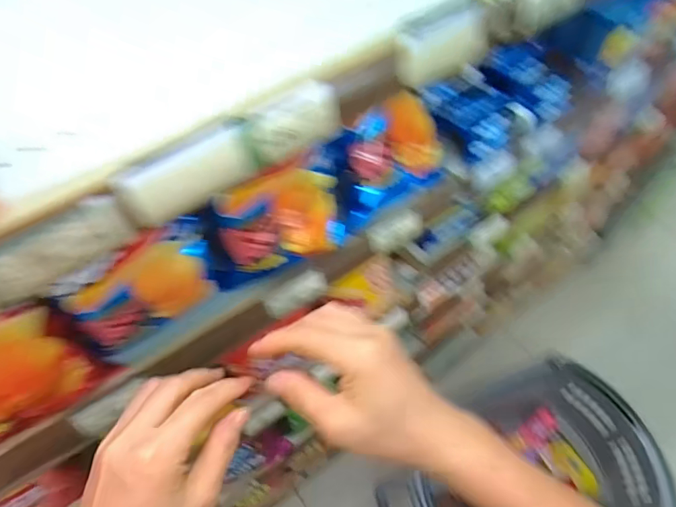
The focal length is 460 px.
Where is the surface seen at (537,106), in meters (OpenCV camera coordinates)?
(0.238, -0.176, 0.552)

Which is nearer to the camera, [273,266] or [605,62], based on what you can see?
[273,266]

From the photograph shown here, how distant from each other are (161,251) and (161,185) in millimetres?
101

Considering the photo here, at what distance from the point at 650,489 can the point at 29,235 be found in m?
1.148

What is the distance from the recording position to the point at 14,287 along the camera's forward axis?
255 millimetres

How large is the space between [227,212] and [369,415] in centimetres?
19.6

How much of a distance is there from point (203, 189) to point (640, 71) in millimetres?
647

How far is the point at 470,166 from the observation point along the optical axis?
0.534 m

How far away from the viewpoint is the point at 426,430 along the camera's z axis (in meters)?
0.276

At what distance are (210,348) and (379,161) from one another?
0.246m

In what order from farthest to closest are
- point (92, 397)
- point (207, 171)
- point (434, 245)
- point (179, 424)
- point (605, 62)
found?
point (434, 245) → point (605, 62) → point (92, 397) → point (207, 171) → point (179, 424)

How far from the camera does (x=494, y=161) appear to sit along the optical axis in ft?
1.759

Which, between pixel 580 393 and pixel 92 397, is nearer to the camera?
pixel 92 397

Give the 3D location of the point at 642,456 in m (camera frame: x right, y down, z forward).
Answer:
(0.622, 0.416, 0.945)

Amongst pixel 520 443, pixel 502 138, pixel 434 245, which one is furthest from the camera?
pixel 520 443

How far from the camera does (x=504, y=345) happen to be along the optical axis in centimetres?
136.8

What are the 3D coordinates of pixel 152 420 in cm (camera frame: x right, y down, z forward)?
(-10.7, 9.6, 26.6)

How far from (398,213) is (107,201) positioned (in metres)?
0.307

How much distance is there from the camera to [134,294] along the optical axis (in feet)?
1.203

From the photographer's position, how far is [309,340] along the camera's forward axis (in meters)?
0.283

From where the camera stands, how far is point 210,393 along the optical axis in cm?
28.2

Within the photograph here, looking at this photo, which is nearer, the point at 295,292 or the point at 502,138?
the point at 295,292

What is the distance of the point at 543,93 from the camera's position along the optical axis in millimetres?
548
